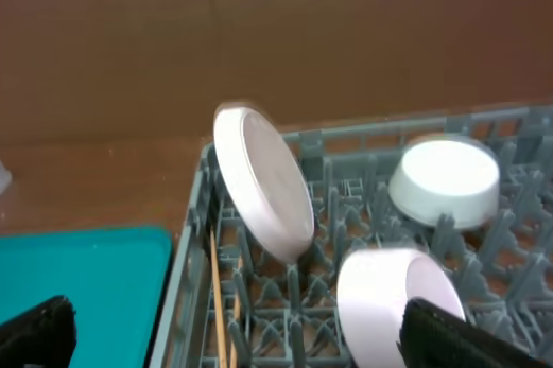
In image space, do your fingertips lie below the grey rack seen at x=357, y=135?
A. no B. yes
B.
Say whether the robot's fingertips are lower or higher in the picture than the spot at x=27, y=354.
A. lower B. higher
B.
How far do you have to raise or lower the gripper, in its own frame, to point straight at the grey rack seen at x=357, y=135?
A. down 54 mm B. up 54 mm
A.
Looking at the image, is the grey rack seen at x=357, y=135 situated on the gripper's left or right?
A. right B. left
A.
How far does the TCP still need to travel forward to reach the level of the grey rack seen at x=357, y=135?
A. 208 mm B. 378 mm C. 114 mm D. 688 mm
B.
